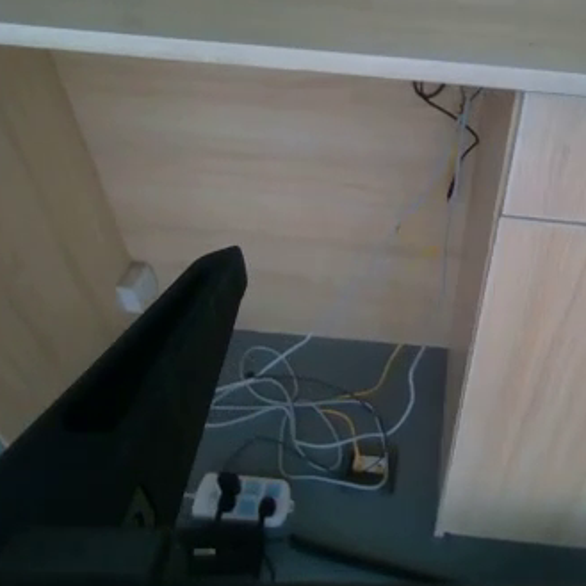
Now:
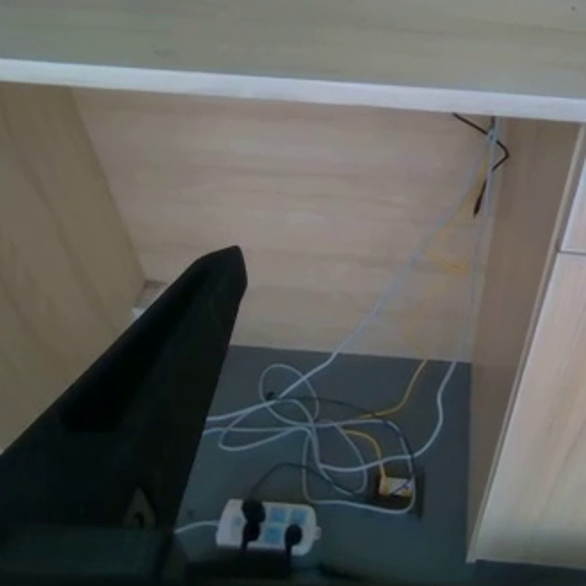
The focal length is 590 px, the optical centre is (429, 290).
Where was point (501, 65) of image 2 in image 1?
[445, 37]
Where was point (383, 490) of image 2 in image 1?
[357, 467]
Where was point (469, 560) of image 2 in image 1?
[437, 533]
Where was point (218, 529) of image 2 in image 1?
[194, 501]
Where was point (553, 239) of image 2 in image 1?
[496, 206]
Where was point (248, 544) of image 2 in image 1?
[222, 515]
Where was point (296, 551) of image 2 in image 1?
[269, 522]
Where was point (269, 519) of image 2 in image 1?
[244, 492]
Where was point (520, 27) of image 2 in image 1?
[469, 7]
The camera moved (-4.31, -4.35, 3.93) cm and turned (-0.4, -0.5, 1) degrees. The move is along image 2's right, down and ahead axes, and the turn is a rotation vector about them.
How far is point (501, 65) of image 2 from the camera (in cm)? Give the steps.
In image 1: (445, 37)
Lens distortion: small
With the camera's turn undone = (445, 37) rotated by (0.4, 0.5, -1) degrees = (446, 32)
Shift in x = 446 − 501 = -55 px
Pixels from centre = 446 − 429 = 17 px
Depth = (focal length × move right − pixels from centre × move ahead) ÷ shift = (590 × (-4.31) − 17 × 3.93) ÷ (-55) = (-2542.9 − 66.81) ÷ (-55) = -2609.71 ÷ (-55) = 47.4 cm
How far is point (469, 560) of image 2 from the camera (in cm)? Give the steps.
In image 1: (437, 533)
Lens distortion: small
With the camera's turn undone = (437, 533) rotated by (0.4, 0.5, -1) degrees = (446, 528)
Shift in y = 528 − 560 = -32 px
Pixels from centre = 528 − 290 = 238 px
Depth = (focal length × move down − pixels from centre × move ahead) ÷ shift = (590 × (-4.35) − 238 × 3.93) ÷ (-32) = (-2566.5 − 935.34) ÷ (-32) = -3501.84 ÷ (-32) = 109.4 cm
